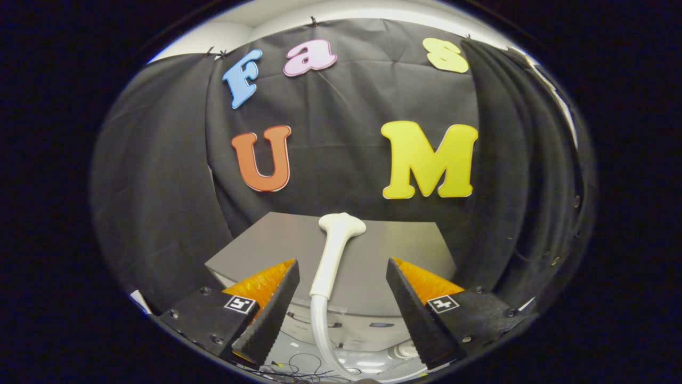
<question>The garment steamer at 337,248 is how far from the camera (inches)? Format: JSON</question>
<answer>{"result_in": 11.8}</answer>
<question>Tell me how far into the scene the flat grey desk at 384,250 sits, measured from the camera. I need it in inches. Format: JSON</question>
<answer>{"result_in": 13.2}</answer>
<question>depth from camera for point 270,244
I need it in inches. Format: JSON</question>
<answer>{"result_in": 13.9}</answer>
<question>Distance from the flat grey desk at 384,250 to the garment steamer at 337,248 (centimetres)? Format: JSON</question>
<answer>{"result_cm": 10.6}</answer>
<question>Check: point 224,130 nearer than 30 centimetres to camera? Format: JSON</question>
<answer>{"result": false}</answer>
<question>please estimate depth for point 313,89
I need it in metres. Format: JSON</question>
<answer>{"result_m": 0.486}</answer>
